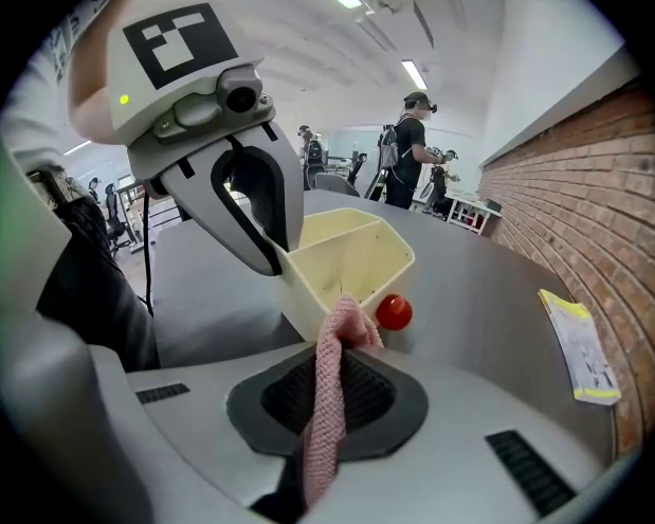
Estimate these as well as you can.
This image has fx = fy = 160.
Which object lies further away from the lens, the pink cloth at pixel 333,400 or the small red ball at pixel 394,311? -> The small red ball
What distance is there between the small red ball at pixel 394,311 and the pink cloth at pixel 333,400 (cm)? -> 8.7 cm
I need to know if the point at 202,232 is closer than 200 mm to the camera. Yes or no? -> No
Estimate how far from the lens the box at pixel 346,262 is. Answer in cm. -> 16.4 cm
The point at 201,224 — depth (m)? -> 0.079 m
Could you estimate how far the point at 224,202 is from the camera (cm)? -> 8.5 cm
